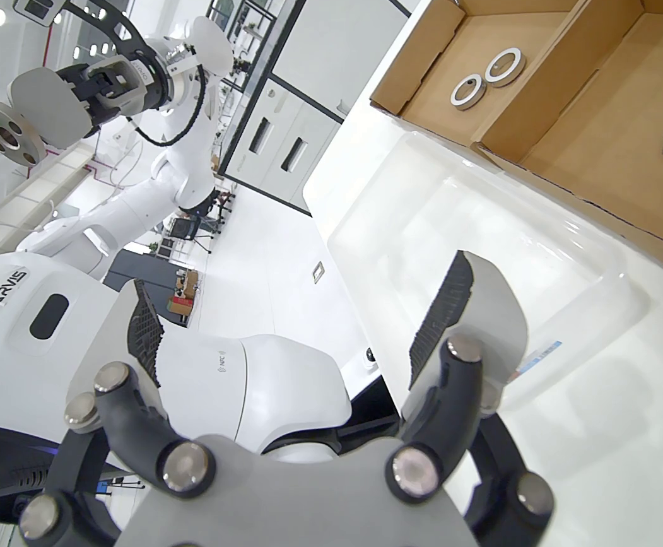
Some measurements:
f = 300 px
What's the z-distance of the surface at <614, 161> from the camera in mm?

279

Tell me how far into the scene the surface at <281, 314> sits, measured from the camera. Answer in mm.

2551

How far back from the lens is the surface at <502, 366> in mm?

81

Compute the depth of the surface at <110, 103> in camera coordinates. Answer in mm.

248

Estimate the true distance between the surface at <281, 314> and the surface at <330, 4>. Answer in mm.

2124

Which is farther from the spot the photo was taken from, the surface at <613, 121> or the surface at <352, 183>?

surface at <352, 183>

